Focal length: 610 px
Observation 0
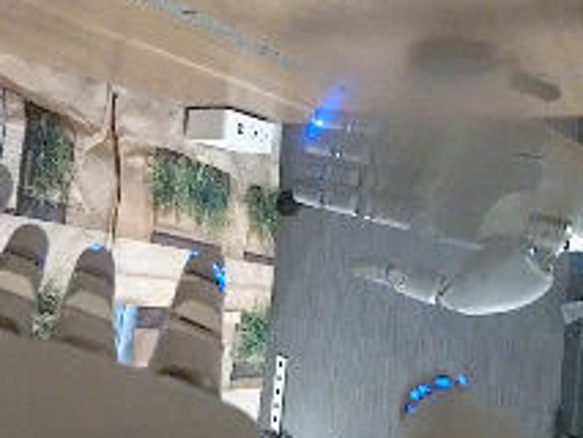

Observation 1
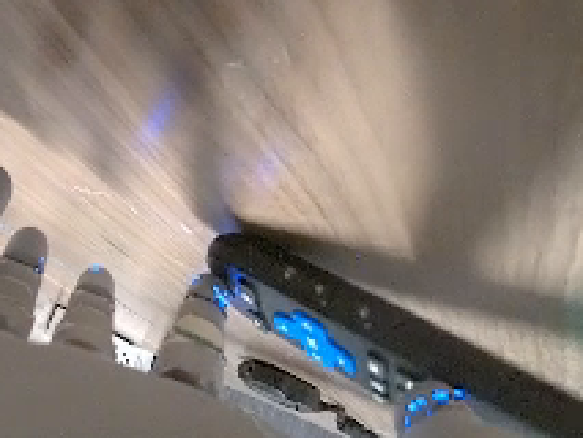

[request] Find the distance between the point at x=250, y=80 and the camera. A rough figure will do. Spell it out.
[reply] twelve centimetres
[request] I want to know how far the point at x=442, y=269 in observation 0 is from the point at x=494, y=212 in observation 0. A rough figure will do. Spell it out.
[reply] five centimetres
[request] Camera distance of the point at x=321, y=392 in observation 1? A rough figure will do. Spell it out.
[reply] fifty-one centimetres
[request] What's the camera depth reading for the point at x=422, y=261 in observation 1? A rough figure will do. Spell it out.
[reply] eighteen centimetres
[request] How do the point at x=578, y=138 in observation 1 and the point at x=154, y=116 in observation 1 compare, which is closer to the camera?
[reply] the point at x=578, y=138 in observation 1
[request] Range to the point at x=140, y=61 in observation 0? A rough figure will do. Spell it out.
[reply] sixty-two centimetres
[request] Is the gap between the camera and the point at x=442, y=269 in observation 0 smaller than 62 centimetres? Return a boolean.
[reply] true
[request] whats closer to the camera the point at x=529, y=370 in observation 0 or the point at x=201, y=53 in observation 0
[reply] the point at x=201, y=53 in observation 0
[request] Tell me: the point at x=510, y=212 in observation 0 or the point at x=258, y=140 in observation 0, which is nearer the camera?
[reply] the point at x=510, y=212 in observation 0
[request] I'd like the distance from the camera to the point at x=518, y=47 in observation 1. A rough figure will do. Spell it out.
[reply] ten centimetres
